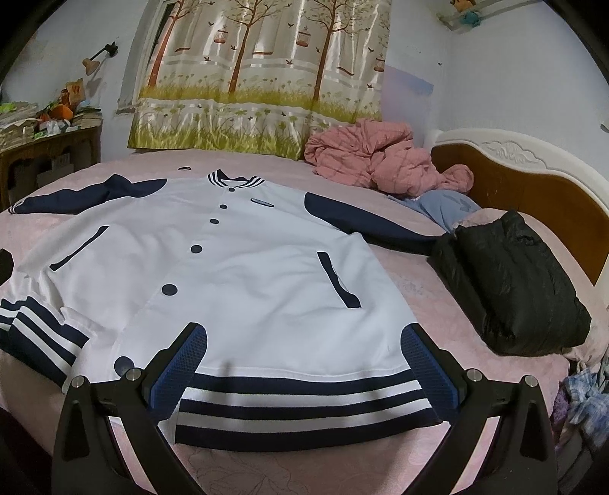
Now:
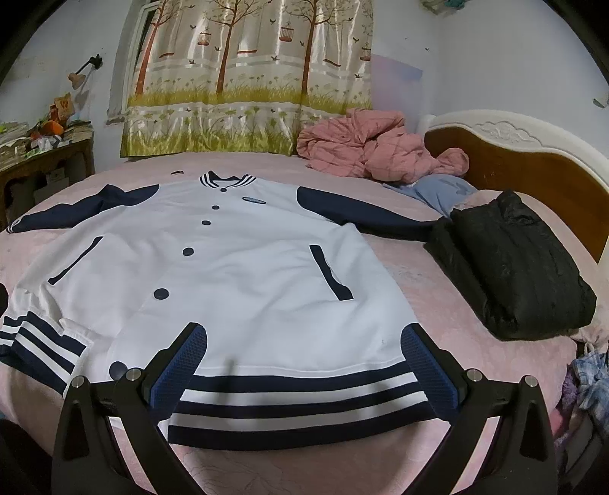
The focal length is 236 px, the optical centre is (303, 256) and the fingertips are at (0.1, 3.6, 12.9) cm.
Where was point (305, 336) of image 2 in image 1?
[311, 340]
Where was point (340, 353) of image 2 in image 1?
[347, 359]
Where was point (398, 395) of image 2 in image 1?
[402, 402]
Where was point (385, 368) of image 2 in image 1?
[390, 375]
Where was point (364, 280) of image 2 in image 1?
[370, 289]
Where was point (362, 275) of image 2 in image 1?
[369, 283]
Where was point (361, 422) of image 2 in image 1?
[365, 427]
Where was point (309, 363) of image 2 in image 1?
[316, 368]
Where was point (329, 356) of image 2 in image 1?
[336, 362]
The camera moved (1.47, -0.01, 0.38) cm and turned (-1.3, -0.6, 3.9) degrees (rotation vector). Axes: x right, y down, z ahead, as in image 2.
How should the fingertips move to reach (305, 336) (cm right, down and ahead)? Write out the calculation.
In image 1: (311, 340)
Lens distortion: too large to triangulate
Depth by eye ≈ 22.3 cm
Right of the camera ≈ 0.1 cm
Down from the camera ≈ 7.9 cm
Offset = (right, down, depth) - fingertips = (0.1, 7.9, 22.3) - (0.1, 3.6, 12.9) = (0.0, 4.3, 9.4) cm
Is that point where the fingertips would close? no
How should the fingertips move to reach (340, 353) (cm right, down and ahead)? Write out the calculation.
In image 1: (347, 359)
Lens distortion: too large to triangulate
Depth by eye ≈ 20.4 cm
Right of the camera ≈ 3.4 cm
Down from the camera ≈ 9.1 cm
Offset = (right, down, depth) - fingertips = (3.4, 9.1, 20.4) - (0.1, 3.6, 12.9) = (3.3, 5.5, 7.5) cm
Is that point where the fingertips would close? no
